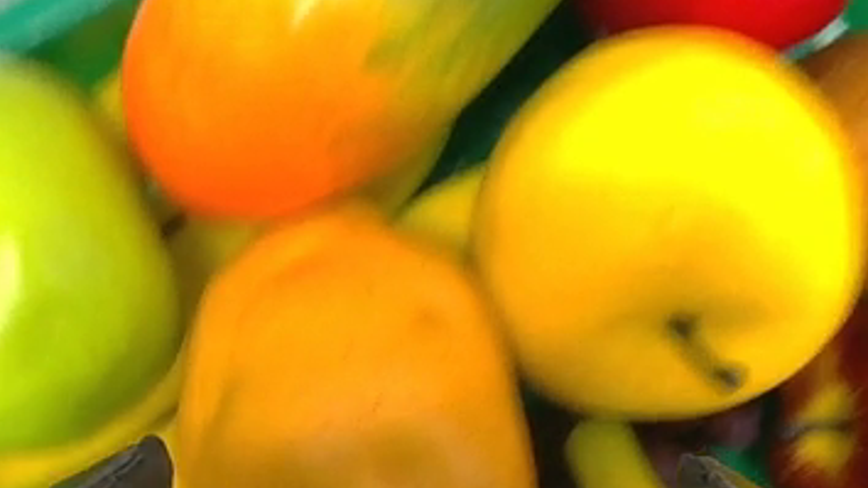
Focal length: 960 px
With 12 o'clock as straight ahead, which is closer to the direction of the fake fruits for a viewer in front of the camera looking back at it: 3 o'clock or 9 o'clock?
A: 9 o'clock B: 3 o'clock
A: 9 o'clock
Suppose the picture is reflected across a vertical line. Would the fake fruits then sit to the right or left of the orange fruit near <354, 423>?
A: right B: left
B: left
